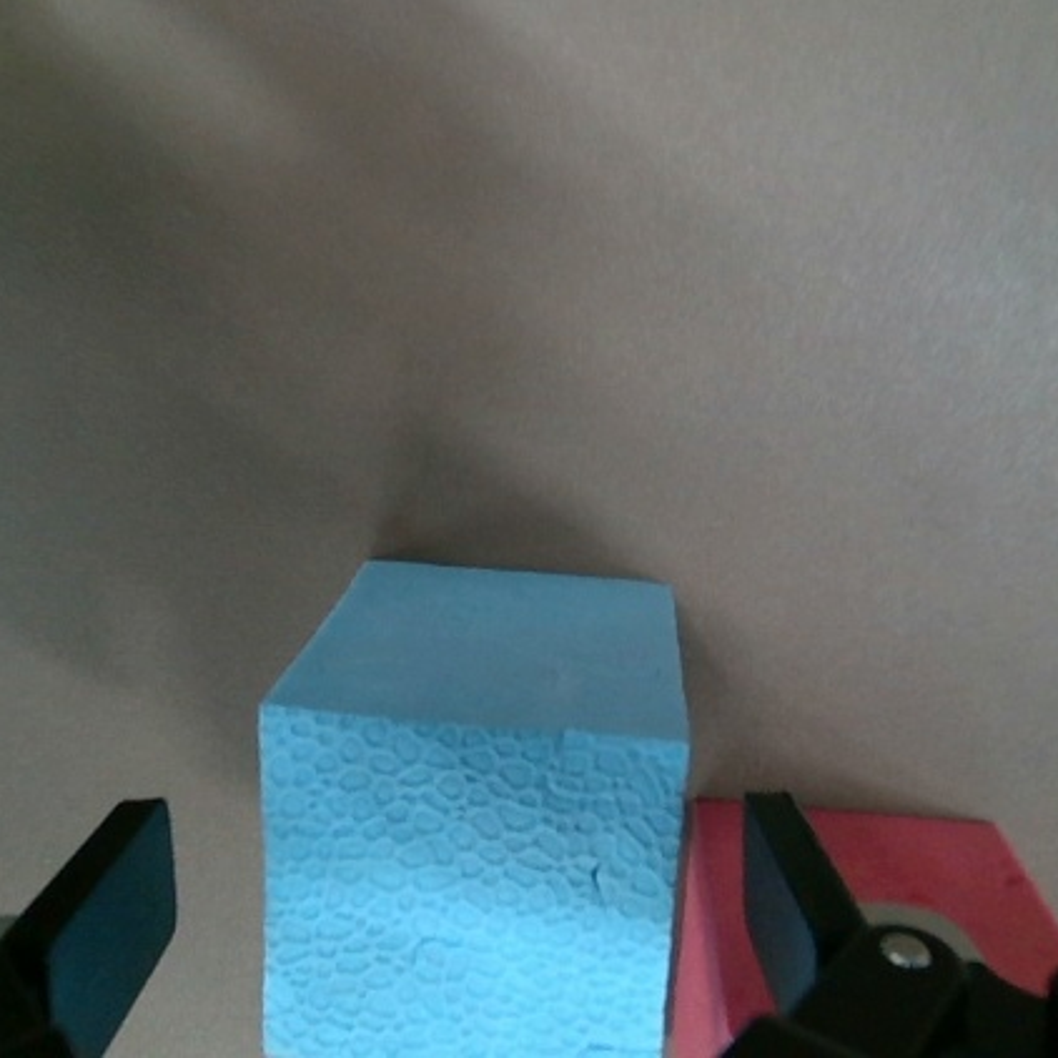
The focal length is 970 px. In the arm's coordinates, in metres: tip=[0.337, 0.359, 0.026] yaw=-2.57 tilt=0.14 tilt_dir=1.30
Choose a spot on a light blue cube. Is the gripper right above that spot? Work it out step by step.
Light blue cube: at (480, 818)
Spot straight below the gripper: (458, 813)
Offset right in the picture ~ 0.008 m
Offset up in the picture ~ 0.022 m
Picture right, in the arm's axes = (cos(yaw), sin(yaw)) = (cos(-2.57), sin(-2.57)) = (-0.841, -0.541)
Picture up, in the arm's axes = (-sin(yaw), cos(yaw)) = (0.541, -0.841)
Move = offset right * picture right + offset up * picture up = 0.008 * (-0.841, -0.541) + 0.022 * (0.541, -0.841) = (0.005, -0.023) m
Target = tip + move = (0.337, 0.359) + (0.005, -0.023) = (0.342, 0.336) m
Distance to move = sqrt(0.005**2 + (-0.023)**2) = 0.024 m
Lined up (within 0.02 m)? 0.024 >= 0.02, so no
